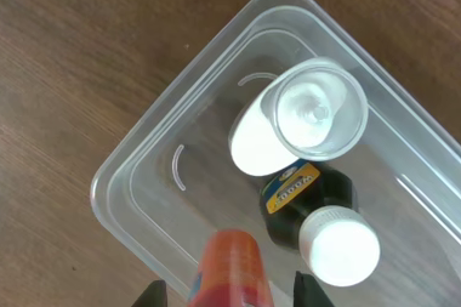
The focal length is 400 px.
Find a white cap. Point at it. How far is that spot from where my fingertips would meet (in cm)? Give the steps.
Where the fingertips would meet: pixel (212, 302), depth ≈ 9.5 cm
White cap: pixel (336, 238), depth ≈ 15.7 cm
Ahead = object depth - fingertip depth = 15.7 - 9.5 = 6.2 cm
Right of the fingertips ≈ 4.9 cm
Down from the fingertips ≈ -0.3 cm
Distance = √(ahead² + right² + down²) = √(6.2² + 4.9² + (-0.3)²) = 7.9 cm
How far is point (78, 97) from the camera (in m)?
0.269
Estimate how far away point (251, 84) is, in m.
0.266
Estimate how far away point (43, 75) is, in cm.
26.7
